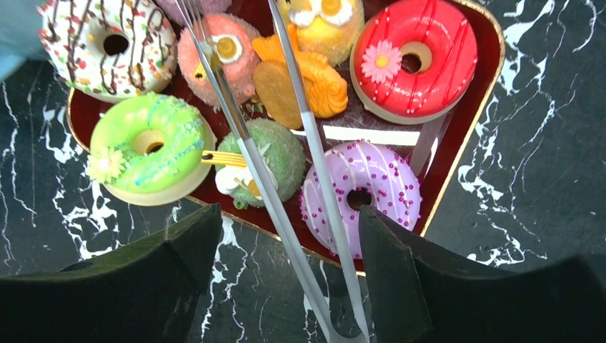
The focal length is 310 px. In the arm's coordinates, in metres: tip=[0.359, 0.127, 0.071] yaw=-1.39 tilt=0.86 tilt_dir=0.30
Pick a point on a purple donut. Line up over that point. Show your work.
Purple donut: at (366, 167)
Spot straight below the gripper: (296, 203)
Error right in the image: about 0.039 m
Error up in the image: about 0.020 m
Image right, in the arm's axes = (cos(yaw), sin(yaw)) = (cos(-1.39), sin(-1.39)) = (0.180, -0.984)
Image up, in the arm's axes = (-sin(yaw), cos(yaw)) = (0.984, 0.180)
Move = error right * image right + error up * image up = 0.039 * (0.180, -0.984) + 0.020 * (0.984, 0.180) = (0.027, -0.035) m
Goal = tip + move = (0.359, 0.127) + (0.027, -0.035) = (0.386, 0.092) m
Distance to move = sqrt(0.027^2 + (-0.035)^2) = 0.044 m
Lined up before moving (within 0.02 m)? 0.044 >= 0.02, so no
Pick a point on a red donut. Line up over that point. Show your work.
Red donut: at (419, 30)
Spot straight below the gripper: (296, 203)
Error right in the image: about 0.067 m
Error up in the image: about 0.093 m
Image right, in the arm's axes = (cos(yaw), sin(yaw)) = (cos(-1.39), sin(-1.39)) = (0.180, -0.984)
Image up, in the arm's axes = (-sin(yaw), cos(yaw)) = (0.984, 0.180)
Move = error right * image right + error up * image up = 0.067 * (0.180, -0.984) + 0.093 * (0.984, 0.180) = (0.104, -0.049) m
Goal = tip + move = (0.359, 0.127) + (0.104, -0.049) = (0.463, 0.078) m
Distance to move = sqrt(0.104^2 + (-0.049)^2) = 0.115 m
Lined up before moving (within 0.02 m)? 0.115 >= 0.02, so no
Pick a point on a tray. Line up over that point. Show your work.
Tray: at (354, 125)
Spot straight below the gripper: (296, 203)
Error right in the image: about 0.034 m
Error up in the image: about 0.047 m
Image right, in the arm's axes = (cos(yaw), sin(yaw)) = (cos(-1.39), sin(-1.39)) = (0.180, -0.984)
Image up, in the arm's axes = (-sin(yaw), cos(yaw)) = (0.984, 0.180)
Move = error right * image right + error up * image up = 0.034 * (0.180, -0.984) + 0.047 * (0.984, 0.180) = (0.052, -0.025) m
Goal = tip + move = (0.359, 0.127) + (0.052, -0.025) = (0.411, 0.102) m
Distance to move = sqrt(0.052^2 + (-0.025)^2) = 0.058 m
Lined up before moving (within 0.02 m)? 0.058 >= 0.02, so no
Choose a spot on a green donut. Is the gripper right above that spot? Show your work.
Green donut: at (152, 121)
Spot straight below the gripper: (296, 203)
Error right in the image: about -0.081 m
Error up in the image: about 0.048 m
Image right, in the arm's axes = (cos(yaw), sin(yaw)) = (cos(-1.39), sin(-1.39)) = (0.180, -0.984)
Image up, in the arm's axes = (-sin(yaw), cos(yaw)) = (0.984, 0.180)
Move = error right * image right + error up * image up = -0.081 * (0.180, -0.984) + 0.048 * (0.984, 0.180) = (0.033, 0.088) m
Goal = tip + move = (0.359, 0.127) + (0.033, 0.088) = (0.392, 0.215) m
Distance to move = sqrt(0.033^2 + 0.088^2) = 0.094 m
Lined up (within 0.02 m)? 0.094 >= 0.02, so no
